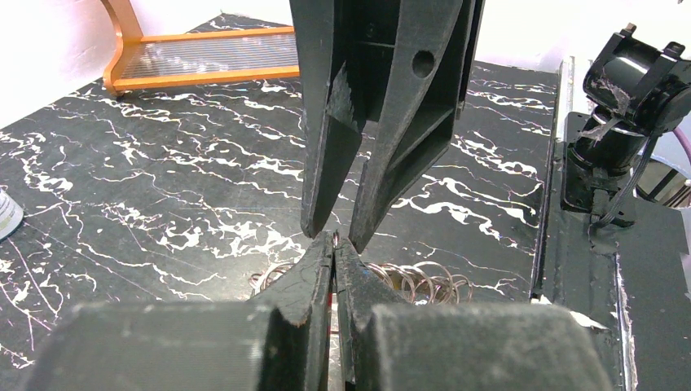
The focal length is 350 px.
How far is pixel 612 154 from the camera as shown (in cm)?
39.0

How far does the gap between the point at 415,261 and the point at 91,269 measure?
0.311 m

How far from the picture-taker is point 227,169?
0.429m

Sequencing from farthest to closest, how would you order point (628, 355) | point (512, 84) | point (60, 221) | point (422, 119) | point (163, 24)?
point (163, 24) → point (512, 84) → point (60, 221) → point (628, 355) → point (422, 119)

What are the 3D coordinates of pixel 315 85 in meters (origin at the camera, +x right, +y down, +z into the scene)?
(-0.009, -0.046, 0.142)

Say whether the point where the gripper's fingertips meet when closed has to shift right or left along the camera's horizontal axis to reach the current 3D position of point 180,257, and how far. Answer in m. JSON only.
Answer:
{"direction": "left", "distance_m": 0.152}

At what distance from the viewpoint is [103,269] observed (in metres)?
0.334

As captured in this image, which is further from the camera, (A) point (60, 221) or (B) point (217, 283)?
(A) point (60, 221)

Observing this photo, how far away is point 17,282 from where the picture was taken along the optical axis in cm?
32.4

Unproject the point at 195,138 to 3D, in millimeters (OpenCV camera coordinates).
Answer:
(-195, -82, 475)

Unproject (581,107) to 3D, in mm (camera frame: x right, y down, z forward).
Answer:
(360, -135, 517)

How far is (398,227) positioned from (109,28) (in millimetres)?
613

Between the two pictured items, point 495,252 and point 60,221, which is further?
point 60,221

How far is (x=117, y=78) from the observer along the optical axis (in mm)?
545

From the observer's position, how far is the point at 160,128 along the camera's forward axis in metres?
0.490

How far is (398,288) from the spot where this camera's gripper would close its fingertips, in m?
0.189

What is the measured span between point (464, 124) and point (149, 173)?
417 millimetres

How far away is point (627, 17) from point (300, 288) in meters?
0.727

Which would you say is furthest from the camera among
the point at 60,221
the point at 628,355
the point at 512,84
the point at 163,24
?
the point at 163,24

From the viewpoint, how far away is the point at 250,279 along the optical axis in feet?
1.066

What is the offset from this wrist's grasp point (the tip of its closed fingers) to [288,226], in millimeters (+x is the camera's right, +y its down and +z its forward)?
(-51, 11, 219)

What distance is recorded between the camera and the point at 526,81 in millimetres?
576

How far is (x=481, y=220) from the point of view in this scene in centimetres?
37.2

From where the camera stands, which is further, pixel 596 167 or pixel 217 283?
pixel 596 167

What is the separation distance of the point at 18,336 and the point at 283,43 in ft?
1.868

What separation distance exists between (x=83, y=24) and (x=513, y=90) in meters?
0.703

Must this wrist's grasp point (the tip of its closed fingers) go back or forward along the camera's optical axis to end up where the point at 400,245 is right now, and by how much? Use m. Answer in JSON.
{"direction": "forward", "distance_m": 0.201}
